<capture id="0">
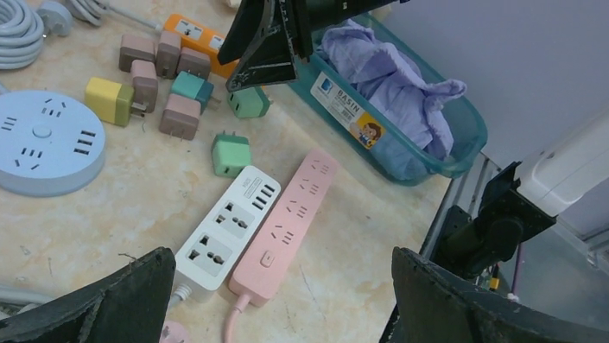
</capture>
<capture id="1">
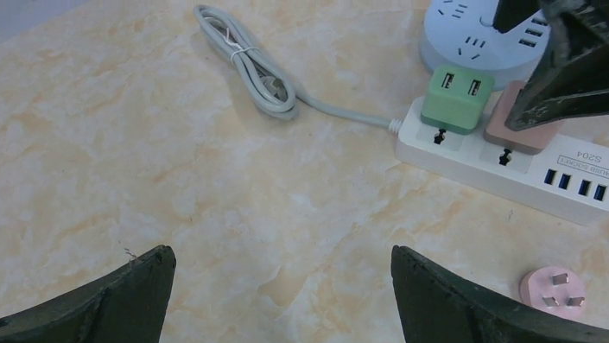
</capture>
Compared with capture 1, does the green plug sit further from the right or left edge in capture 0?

right

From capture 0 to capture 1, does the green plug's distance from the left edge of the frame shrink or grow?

grow

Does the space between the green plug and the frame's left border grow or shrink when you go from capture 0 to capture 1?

grow

